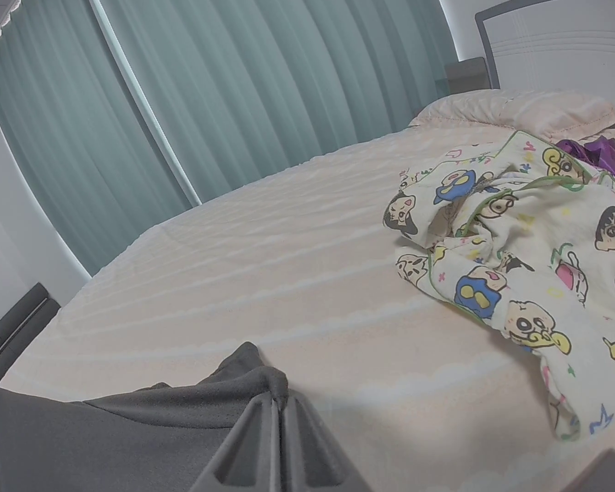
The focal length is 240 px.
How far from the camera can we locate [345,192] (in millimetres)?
523

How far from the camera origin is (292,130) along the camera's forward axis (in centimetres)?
131.0

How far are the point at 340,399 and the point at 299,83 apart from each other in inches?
57.02

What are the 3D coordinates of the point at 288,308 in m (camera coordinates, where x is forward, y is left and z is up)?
(0.259, 0.021, -0.069)

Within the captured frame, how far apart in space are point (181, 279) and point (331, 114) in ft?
4.030

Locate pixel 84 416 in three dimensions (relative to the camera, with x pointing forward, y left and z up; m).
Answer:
(0.159, 0.258, -0.197)

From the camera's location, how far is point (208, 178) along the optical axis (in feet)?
4.702

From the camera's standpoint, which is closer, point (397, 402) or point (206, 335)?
point (397, 402)

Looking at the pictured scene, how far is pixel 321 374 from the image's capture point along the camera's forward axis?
176mm

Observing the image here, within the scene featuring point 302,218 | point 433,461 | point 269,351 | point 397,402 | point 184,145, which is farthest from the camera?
point 184,145

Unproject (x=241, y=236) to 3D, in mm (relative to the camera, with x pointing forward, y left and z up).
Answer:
(512, 145, 22)

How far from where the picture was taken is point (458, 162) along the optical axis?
230mm

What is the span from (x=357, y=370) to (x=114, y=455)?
24.0cm

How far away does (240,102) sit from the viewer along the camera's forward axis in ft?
4.021

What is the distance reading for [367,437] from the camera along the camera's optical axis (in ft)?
0.406

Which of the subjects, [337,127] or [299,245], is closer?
[299,245]

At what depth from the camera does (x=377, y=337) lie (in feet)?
0.625

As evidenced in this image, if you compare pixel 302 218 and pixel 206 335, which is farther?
pixel 302 218

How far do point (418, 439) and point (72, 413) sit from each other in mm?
377

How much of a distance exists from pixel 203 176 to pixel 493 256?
157.0 centimetres

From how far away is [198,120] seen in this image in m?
1.261

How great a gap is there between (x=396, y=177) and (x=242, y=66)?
46.91 inches

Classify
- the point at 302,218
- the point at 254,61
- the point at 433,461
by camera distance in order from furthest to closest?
the point at 254,61
the point at 302,218
the point at 433,461
